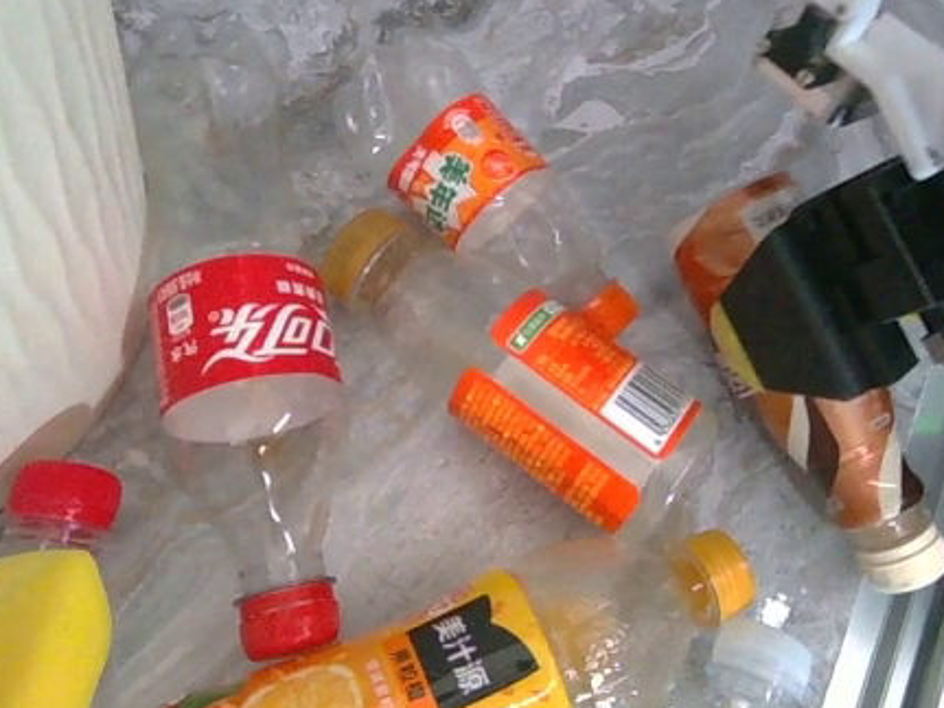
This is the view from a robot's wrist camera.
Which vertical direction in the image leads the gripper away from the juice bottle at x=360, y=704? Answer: up
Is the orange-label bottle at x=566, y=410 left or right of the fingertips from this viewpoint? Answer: right
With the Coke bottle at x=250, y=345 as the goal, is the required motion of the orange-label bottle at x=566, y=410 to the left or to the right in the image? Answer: left
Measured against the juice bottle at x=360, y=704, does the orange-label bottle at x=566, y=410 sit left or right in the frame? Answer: right
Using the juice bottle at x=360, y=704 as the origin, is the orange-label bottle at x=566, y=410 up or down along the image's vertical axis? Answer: up
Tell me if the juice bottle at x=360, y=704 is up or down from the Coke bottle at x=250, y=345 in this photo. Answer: down
